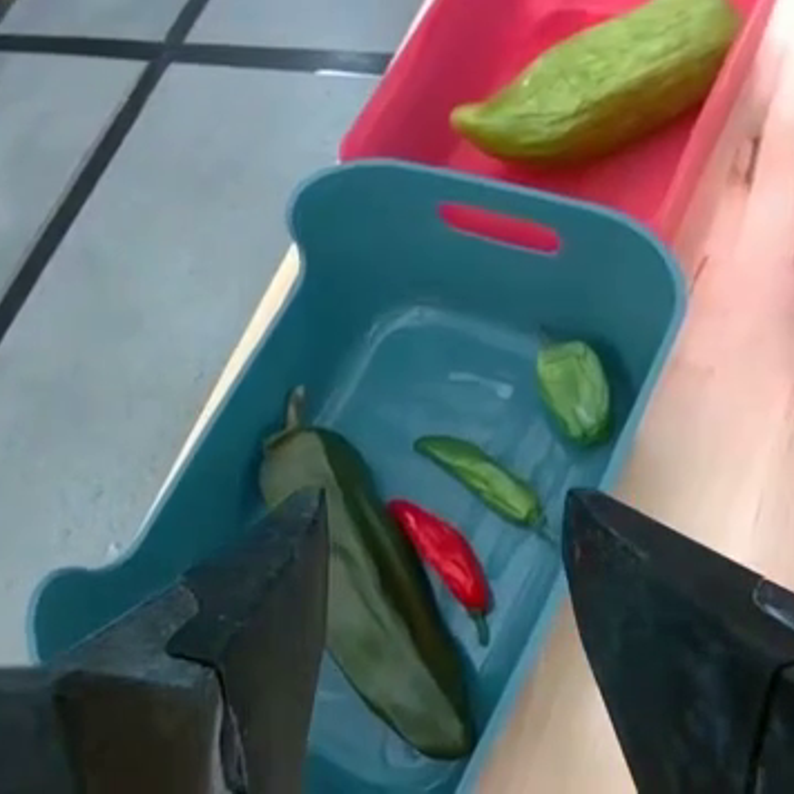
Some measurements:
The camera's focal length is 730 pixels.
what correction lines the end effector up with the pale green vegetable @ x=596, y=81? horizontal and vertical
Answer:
Lining up the fingers on the pale green vegetable @ x=596, y=81 means moving them 77 millimeters right and 77 millimeters up.
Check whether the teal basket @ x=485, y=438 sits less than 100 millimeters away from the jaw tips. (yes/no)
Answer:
no
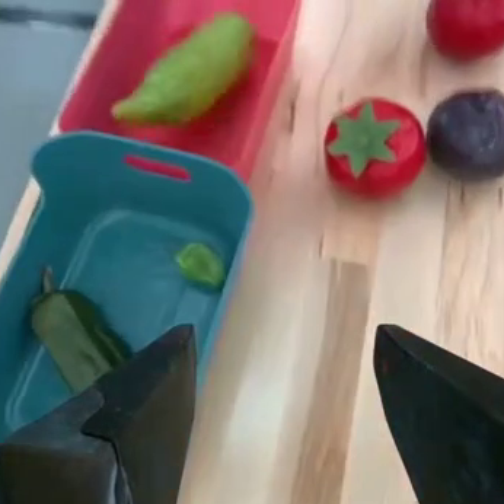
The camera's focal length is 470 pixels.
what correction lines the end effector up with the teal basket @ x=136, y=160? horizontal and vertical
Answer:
Lining up the fingers on the teal basket @ x=136, y=160 means moving them 77 millimeters left and 17 millimeters up.
